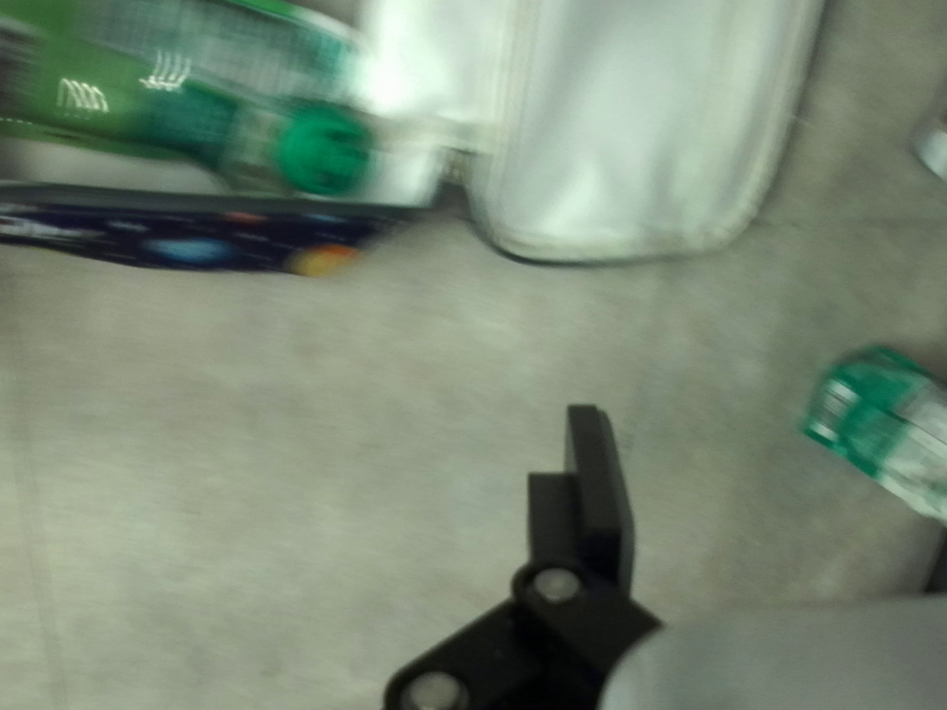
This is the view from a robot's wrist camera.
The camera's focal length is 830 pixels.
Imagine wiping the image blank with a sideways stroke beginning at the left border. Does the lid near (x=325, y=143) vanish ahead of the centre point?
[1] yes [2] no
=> [1]
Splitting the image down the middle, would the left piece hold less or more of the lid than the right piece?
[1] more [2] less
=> [1]
